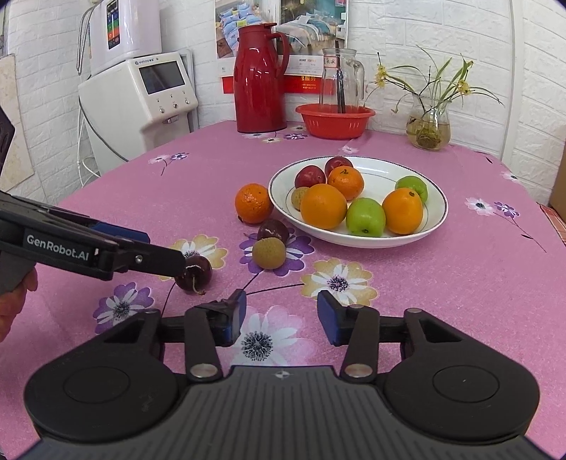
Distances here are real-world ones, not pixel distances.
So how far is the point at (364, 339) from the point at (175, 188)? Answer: roughly 372 mm
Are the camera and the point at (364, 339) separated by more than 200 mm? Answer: nope
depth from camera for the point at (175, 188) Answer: roughly 378 mm
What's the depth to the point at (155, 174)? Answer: roughly 442 mm
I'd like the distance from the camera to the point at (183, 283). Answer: roughly 200 mm
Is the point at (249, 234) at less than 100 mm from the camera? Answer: nope
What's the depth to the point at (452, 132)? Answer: roughly 538 mm
